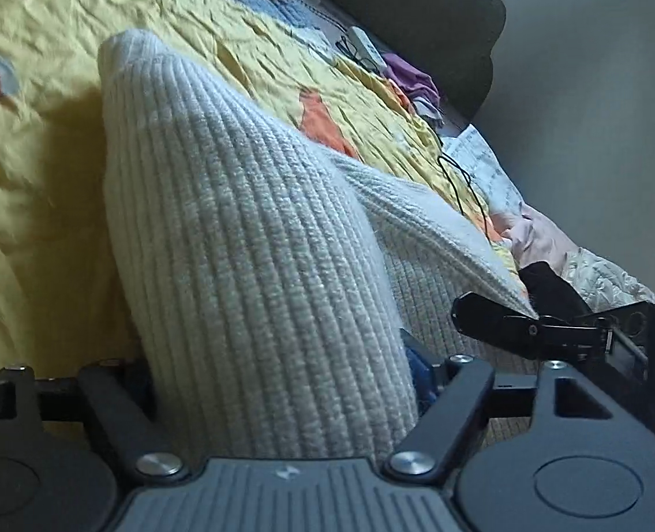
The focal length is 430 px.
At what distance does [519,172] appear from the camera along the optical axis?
2.091 metres

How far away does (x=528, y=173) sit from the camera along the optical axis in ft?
6.725

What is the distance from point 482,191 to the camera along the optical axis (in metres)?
0.967

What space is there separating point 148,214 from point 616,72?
2.350 m

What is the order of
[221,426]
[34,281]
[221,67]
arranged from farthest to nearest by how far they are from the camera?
[221,67], [34,281], [221,426]

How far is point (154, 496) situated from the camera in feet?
0.176

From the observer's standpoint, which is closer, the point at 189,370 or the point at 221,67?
the point at 189,370

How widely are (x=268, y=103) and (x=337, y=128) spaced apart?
11.0 cm

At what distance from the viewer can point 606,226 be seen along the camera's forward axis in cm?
169.0

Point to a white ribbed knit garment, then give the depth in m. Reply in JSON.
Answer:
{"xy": [244, 208], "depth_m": 0.120}

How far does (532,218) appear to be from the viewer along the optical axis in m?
1.067

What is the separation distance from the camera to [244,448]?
96 mm

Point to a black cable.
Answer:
(470,186)

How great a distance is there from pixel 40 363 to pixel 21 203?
0.068 metres

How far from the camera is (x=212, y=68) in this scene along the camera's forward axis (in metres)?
0.341

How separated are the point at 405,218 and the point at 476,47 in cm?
202.7

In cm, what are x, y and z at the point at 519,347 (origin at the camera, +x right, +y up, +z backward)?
(8.4, -3.6, -17.3)

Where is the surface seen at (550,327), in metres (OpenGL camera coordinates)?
(0.097, -0.028, -0.169)

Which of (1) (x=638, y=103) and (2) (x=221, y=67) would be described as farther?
(1) (x=638, y=103)
